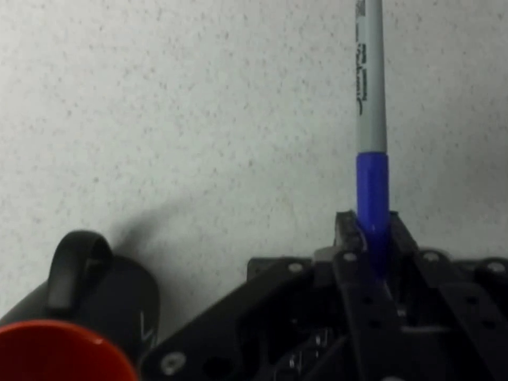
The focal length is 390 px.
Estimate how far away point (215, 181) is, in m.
0.27
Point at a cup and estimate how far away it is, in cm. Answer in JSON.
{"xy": [30, 348], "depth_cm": 24.3}
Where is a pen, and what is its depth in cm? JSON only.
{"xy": [371, 126], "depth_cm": 15.9}
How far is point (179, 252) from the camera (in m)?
0.28
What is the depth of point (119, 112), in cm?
24.6
